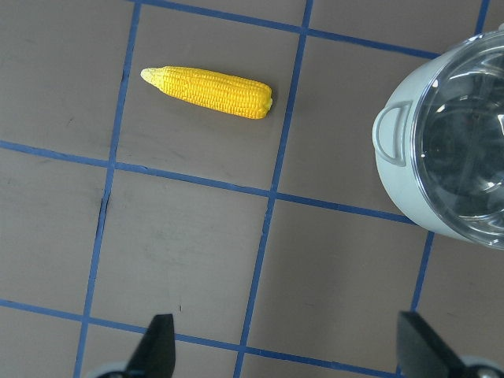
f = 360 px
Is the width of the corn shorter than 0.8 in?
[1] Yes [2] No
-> [2] No
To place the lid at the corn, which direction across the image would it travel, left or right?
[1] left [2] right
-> [1] left
